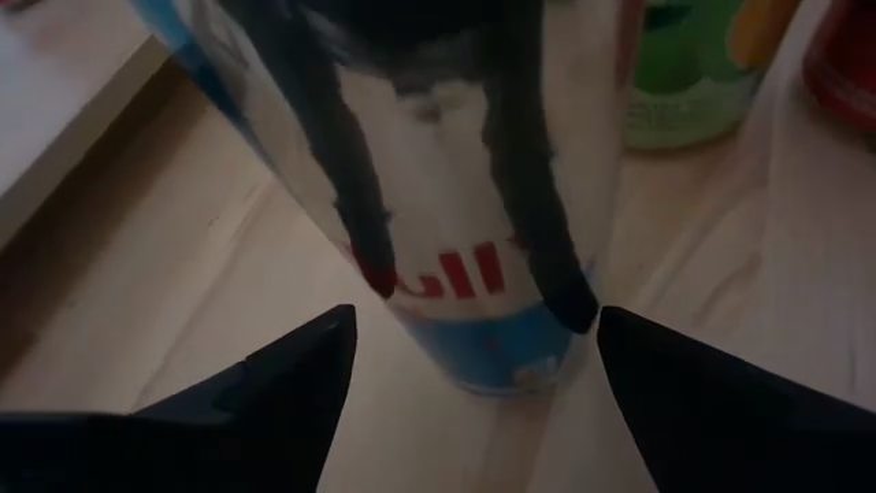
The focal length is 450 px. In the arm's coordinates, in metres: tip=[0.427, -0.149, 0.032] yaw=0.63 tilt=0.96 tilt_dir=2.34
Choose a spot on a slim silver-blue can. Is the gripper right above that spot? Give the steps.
Slim silver-blue can: at (452, 234)
Going straight down, the gripper lands at: (482, 328)
Error right in the image ≈ 0.002 m
Error up in the image ≈ -0.008 m, after correcting for the viewing angle (in raw pixels, the point is above the landing spot)
Image right, in the arm's axes = (cos(yaw), sin(yaw)) = (cos(0.63), sin(0.63)) = (0.808, 0.589)
Image up, in the arm's axes = (-sin(yaw), cos(yaw)) = (-0.589, 0.808)
Move = error right * image right + error up * image up = 0.002 * (0.808, 0.589) + (-0.008) * (-0.589, 0.808) = (0.006, -0.005) m
Target = tip + move = (0.427, -0.149) + (0.006, -0.005) = (0.433, -0.154) m
Distance to move = sqrt(0.006^2 + (-0.005)^2) = 0.008 m
Lined up (within 0.02 m)? 0.008 < 0.02, so yes
